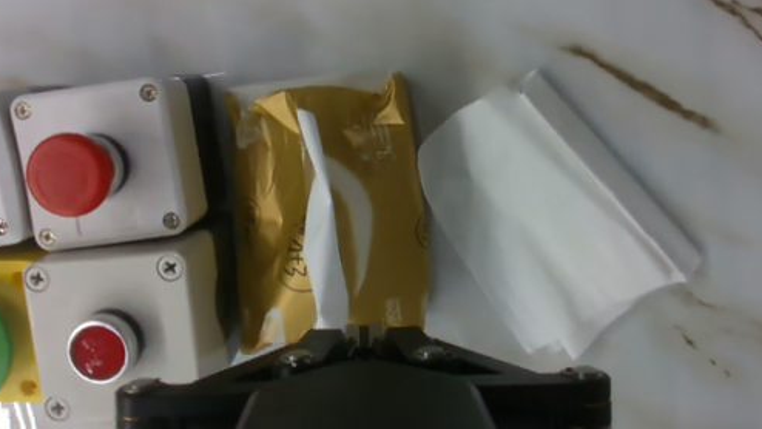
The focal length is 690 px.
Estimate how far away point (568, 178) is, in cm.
34.8
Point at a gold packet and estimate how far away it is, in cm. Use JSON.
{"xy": [363, 118], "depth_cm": 32.6}
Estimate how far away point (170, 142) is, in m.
0.31
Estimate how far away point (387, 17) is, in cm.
36.1
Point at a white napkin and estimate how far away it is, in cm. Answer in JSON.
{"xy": [568, 243], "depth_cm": 36.1}
